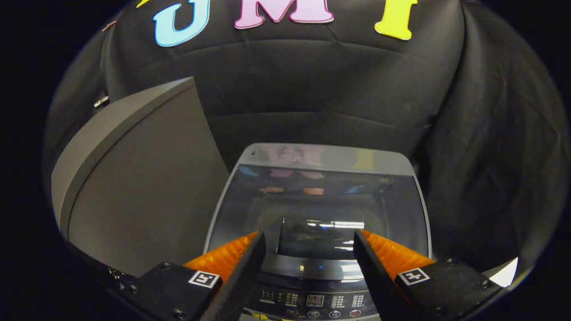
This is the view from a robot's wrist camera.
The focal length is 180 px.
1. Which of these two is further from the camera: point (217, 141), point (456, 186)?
Point (217, 141).
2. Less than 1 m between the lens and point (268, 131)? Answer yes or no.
Yes.
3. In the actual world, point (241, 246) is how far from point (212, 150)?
0.283 m.
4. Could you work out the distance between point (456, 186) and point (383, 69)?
0.604 m.
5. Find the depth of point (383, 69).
0.518 m.
